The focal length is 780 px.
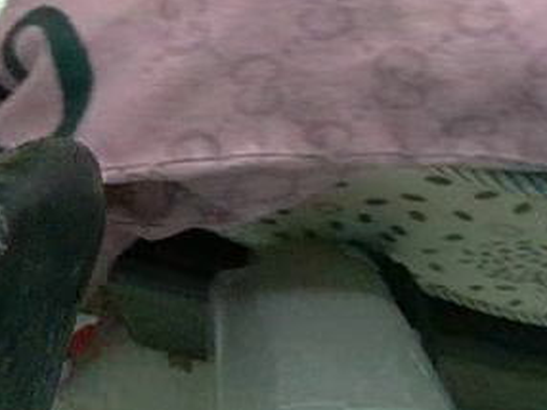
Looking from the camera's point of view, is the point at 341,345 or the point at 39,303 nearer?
the point at 39,303

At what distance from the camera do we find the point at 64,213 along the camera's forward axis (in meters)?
0.088

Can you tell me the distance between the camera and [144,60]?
0.173 m

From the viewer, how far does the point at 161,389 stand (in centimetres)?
57.5

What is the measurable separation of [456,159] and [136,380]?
1.454 ft

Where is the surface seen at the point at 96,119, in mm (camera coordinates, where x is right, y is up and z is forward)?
(-41, 20, 181)

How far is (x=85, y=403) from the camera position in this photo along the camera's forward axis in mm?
566

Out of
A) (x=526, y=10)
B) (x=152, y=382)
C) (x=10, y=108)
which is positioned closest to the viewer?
(x=526, y=10)

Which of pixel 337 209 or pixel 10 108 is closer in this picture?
pixel 10 108

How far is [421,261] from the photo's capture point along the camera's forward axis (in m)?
0.336

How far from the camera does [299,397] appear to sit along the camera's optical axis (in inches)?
8.69

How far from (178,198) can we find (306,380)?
0.064 metres

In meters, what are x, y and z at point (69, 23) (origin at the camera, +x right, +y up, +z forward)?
(-0.047, 0.042, 0.178)

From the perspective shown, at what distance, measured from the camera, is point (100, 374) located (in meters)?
0.576

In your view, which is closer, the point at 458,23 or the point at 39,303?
the point at 39,303

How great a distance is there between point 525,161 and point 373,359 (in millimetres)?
87

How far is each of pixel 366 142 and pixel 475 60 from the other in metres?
0.030

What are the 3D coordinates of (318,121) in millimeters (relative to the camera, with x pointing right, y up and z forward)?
(10, 19, 172)

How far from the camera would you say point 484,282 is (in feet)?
1.117

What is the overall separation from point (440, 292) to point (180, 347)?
0.758 ft

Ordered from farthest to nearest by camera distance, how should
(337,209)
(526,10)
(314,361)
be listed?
(337,209)
(314,361)
(526,10)

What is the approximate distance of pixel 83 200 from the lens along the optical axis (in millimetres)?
97

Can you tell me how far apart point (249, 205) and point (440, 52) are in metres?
0.073
